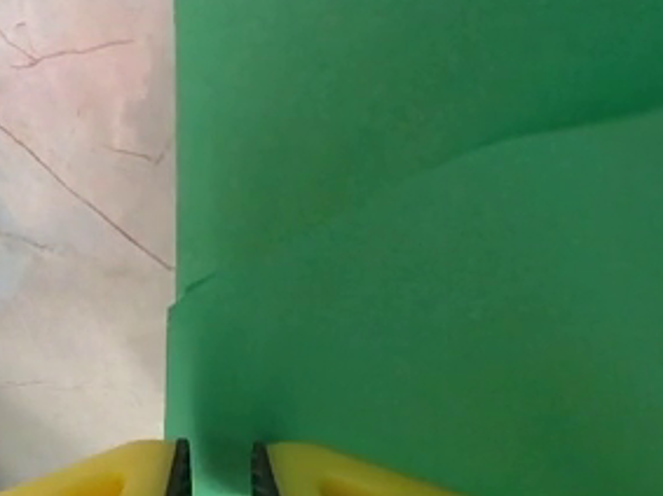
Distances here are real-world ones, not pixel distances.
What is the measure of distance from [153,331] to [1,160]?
2.8cm

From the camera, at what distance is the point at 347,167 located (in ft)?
0.230

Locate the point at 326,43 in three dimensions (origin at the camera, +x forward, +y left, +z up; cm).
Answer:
(6.6, 0.0, 1.5)

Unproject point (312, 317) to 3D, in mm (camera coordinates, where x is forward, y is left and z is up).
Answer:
(80, 2, -6)

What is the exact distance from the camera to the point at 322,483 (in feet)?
0.267

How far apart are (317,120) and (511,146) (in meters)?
0.016

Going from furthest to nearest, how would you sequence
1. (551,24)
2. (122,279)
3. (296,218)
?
(122,279) > (296,218) > (551,24)

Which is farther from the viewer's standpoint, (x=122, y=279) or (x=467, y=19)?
(x=122, y=279)

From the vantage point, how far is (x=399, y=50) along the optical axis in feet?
0.205

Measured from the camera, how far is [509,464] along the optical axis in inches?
2.90

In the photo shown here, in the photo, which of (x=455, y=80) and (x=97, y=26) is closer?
(x=455, y=80)

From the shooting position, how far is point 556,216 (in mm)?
61

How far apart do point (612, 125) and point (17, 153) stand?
7.0 centimetres

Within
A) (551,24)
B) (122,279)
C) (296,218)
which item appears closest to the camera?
(551,24)

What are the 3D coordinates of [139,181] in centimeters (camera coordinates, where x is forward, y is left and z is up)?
(9.0, 1.9, 0.7)

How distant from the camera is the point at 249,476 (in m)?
0.097

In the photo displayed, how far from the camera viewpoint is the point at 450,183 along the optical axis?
65mm

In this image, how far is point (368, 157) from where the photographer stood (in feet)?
0.224

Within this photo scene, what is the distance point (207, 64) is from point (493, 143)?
2.6 cm

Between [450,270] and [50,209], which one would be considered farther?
[50,209]

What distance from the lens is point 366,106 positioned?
6.6 cm
